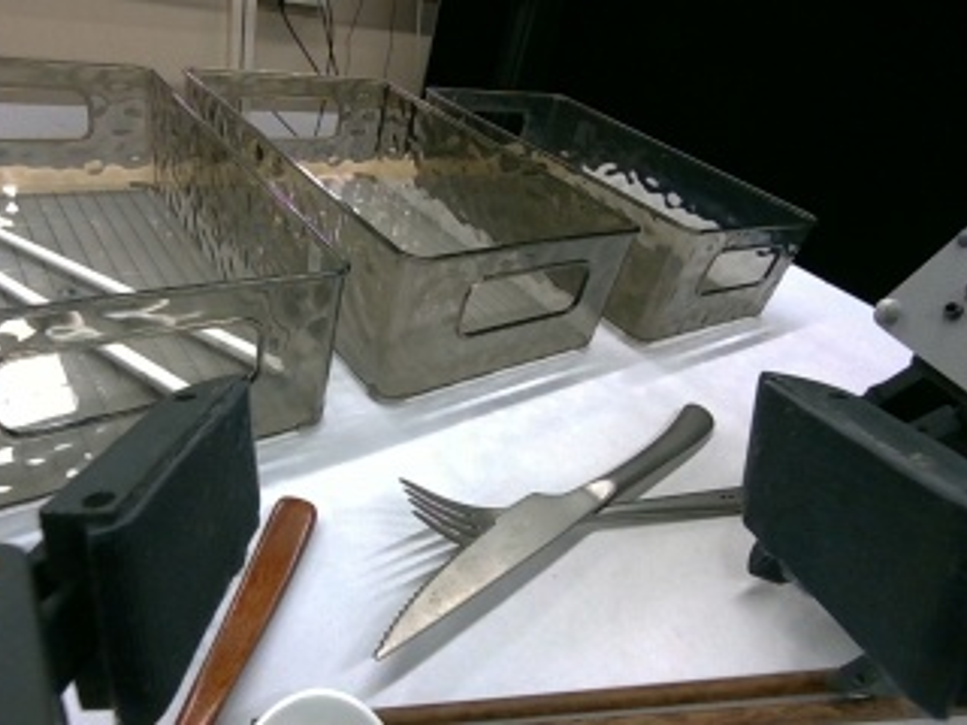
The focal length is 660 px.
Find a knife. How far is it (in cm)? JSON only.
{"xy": [545, 515], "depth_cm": 25.3}
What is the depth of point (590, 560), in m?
0.254
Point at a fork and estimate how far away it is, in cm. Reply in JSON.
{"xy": [460, 521], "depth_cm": 25.1}
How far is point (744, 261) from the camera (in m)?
0.409
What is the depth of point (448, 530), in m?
0.246
